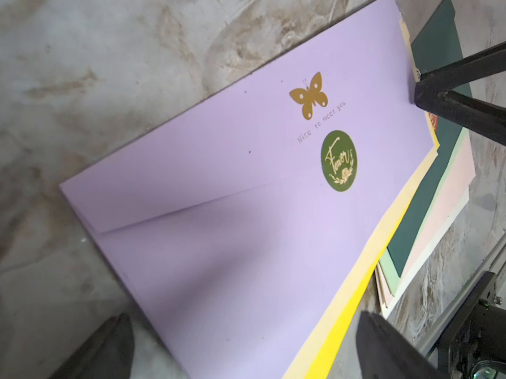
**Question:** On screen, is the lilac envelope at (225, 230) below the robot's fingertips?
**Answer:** no

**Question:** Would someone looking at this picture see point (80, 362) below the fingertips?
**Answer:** yes

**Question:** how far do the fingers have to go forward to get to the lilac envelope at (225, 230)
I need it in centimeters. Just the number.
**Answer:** 3.3

